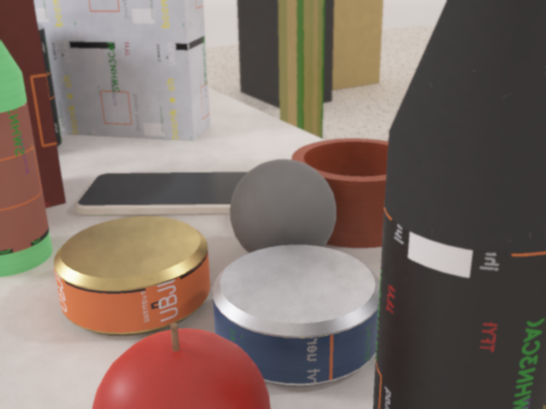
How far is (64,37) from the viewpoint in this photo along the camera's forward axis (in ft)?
2.079

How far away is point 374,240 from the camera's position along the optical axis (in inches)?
16.49

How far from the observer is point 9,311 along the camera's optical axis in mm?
357

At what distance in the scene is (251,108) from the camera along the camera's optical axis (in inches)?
30.12

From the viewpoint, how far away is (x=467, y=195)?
0.537 feet

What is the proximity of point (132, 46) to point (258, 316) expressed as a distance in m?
0.417

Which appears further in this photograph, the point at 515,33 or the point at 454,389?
the point at 454,389

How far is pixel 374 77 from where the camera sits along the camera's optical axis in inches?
154.92

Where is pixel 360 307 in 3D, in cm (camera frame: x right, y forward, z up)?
(4.0, 29.0, -4.7)

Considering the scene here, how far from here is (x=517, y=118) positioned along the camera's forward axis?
0.157 meters

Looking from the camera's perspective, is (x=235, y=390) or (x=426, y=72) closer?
(x=426, y=72)

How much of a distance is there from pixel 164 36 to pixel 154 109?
0.247ft

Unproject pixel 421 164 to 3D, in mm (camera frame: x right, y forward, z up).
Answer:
(40, 170, 11)

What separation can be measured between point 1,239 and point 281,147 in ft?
1.000

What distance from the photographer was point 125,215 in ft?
1.565

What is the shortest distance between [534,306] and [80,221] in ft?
1.200

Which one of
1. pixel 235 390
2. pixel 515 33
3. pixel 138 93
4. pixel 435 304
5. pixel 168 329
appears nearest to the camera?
pixel 515 33
